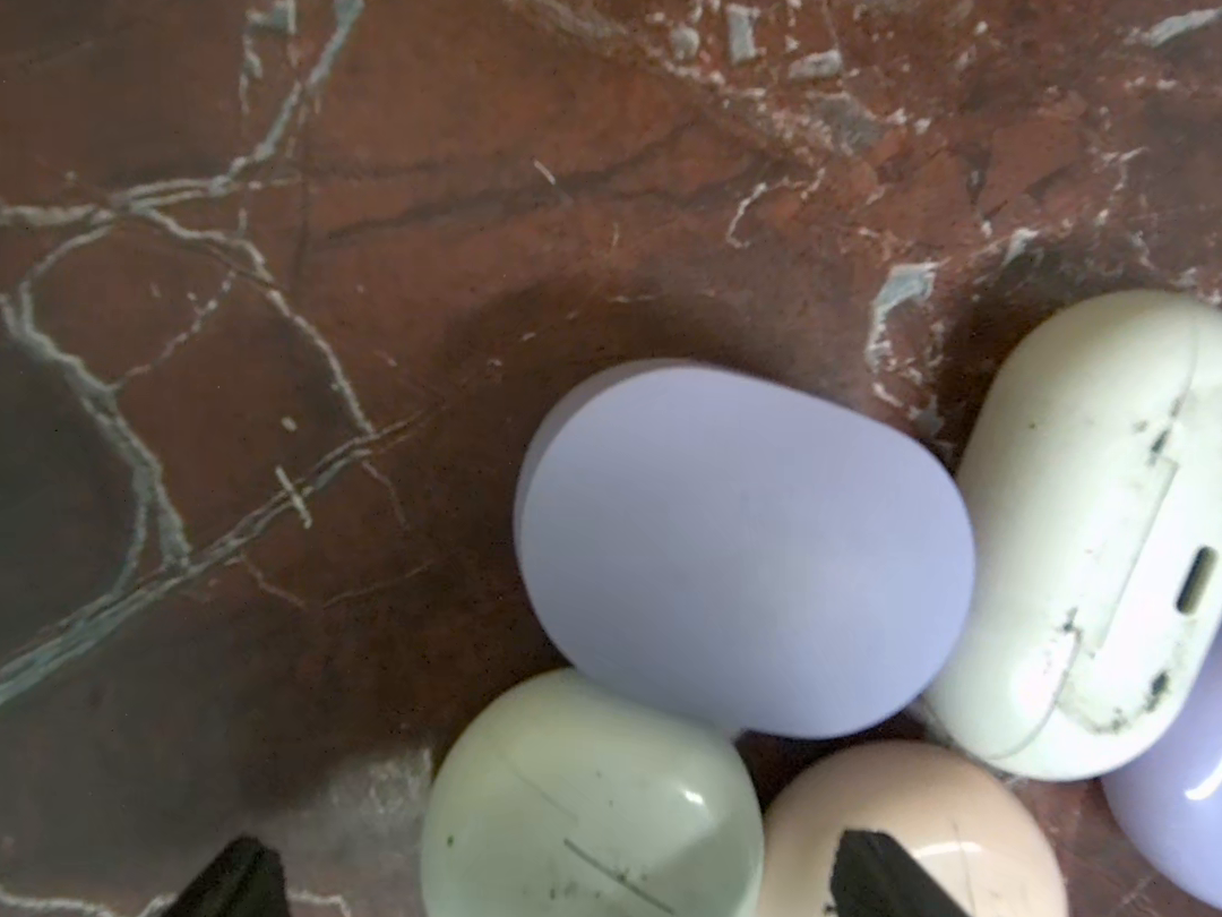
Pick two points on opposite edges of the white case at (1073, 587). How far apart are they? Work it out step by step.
Physical size: about 6.5 cm
Edges: (1000, 767), (1191, 299)
Apparent size = sqrt((1191 - 1000)^2 + (767 - 299)^2) = 505 px
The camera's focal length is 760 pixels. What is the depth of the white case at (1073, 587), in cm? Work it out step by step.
Distance from the camera = focal length * physical size / apparent size = 760 * 6.5 / 505 = 9.8 cm
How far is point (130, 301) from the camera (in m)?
0.106
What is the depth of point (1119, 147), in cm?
11.7
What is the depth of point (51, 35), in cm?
10.0
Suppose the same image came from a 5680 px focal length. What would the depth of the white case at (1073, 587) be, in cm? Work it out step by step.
Distance from the camera = focal length * physical size / apparent size = 5680 * 6.5 / 505 = 73.1 cm
